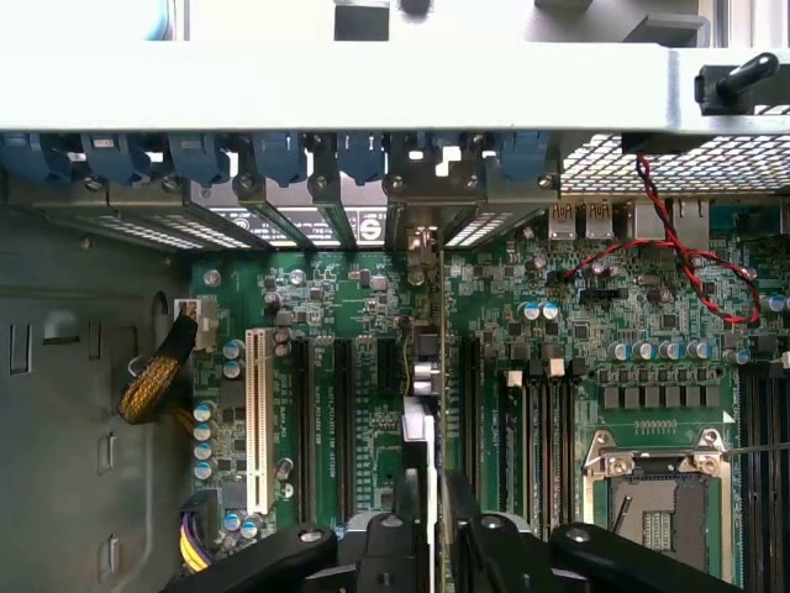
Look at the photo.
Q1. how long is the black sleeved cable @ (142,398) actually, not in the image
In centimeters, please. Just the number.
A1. 4.4

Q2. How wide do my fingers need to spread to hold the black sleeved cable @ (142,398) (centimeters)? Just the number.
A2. 1.1

